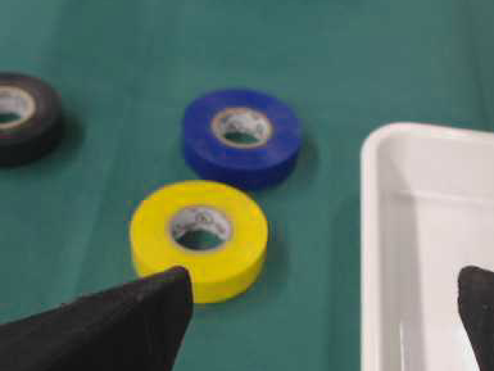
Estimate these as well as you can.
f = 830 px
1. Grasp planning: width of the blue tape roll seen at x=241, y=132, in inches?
2.7
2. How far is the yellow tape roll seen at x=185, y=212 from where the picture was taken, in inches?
17.8
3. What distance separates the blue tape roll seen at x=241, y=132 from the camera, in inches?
20.6
